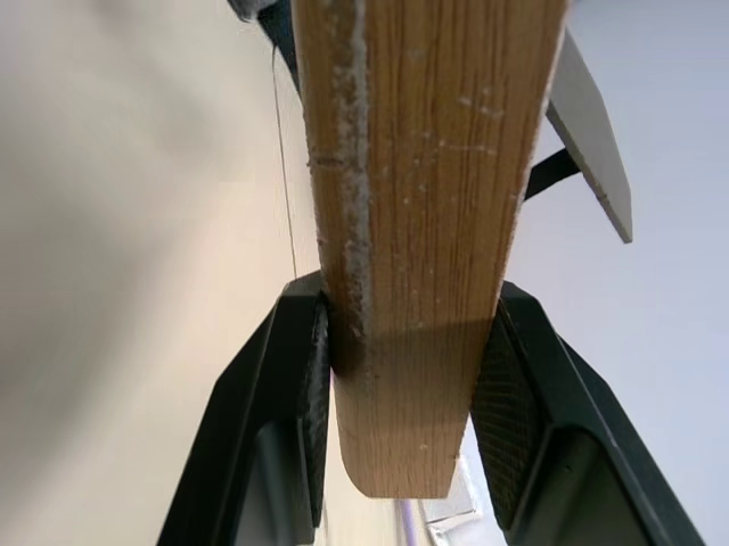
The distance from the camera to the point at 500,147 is 2in.
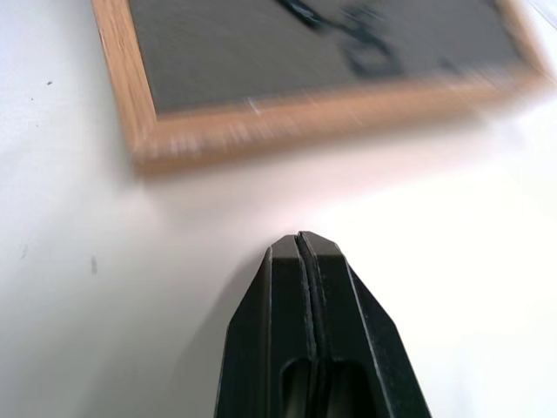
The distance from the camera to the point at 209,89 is 4in.
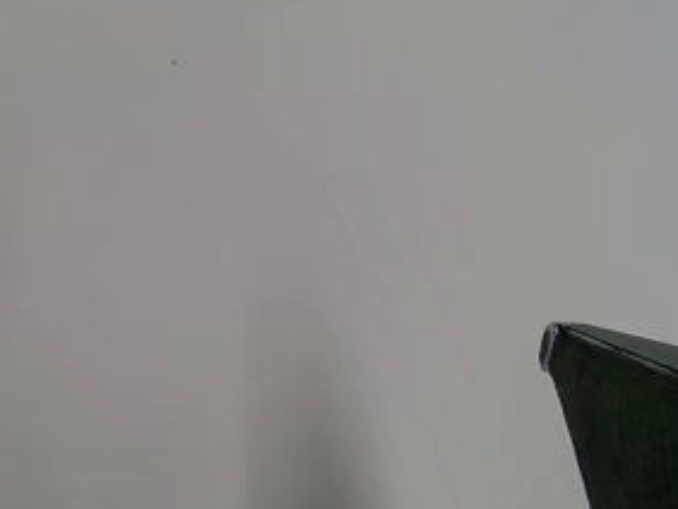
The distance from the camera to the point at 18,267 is 5in.
